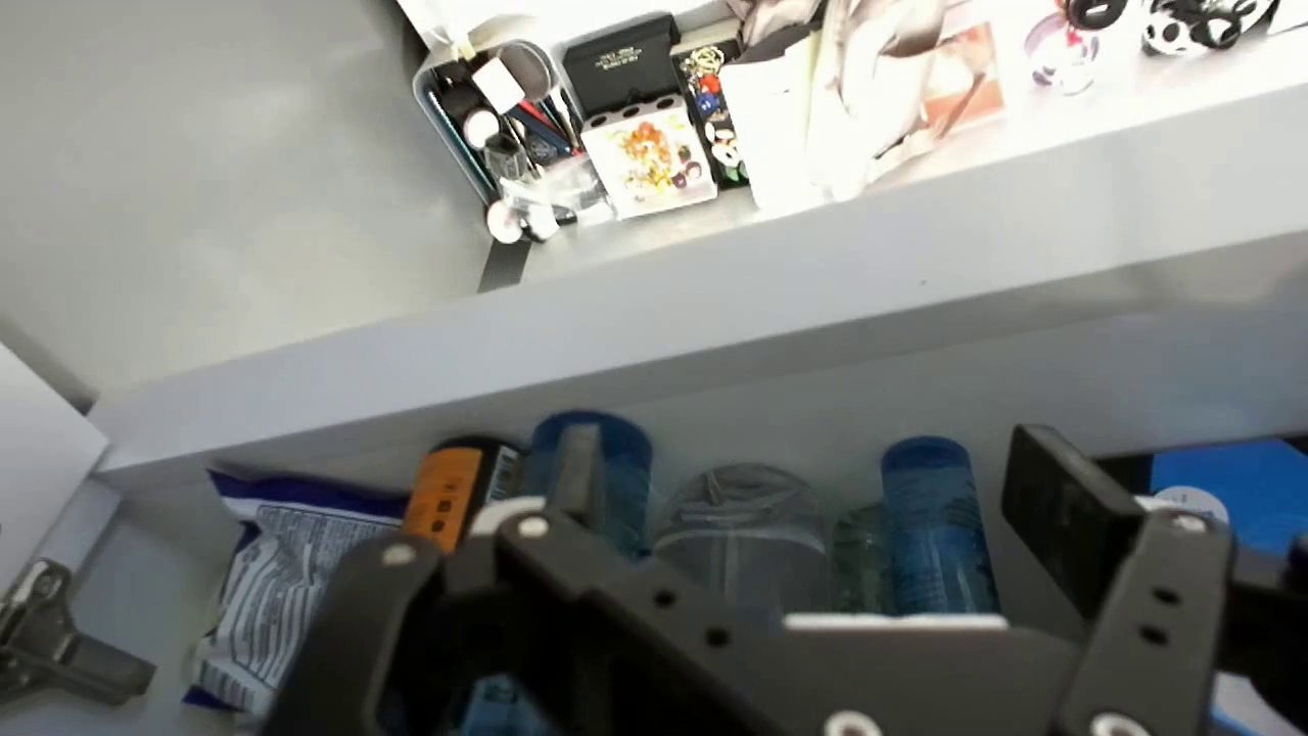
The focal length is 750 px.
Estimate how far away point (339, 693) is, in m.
0.083
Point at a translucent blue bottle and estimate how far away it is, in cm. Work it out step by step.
Location: (942, 576)
Edge pixels: (888, 531), (981, 522)
Size in pixels = √((981 − 888)² + (531 − 522)²) = 93 px
True size ≈ 3.0 cm
Depth = focal length × true size ÷ size in pixels = 750 × 3.0 ÷ 93 = 24.2 cm
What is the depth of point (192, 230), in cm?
48.3
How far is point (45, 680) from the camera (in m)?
0.311
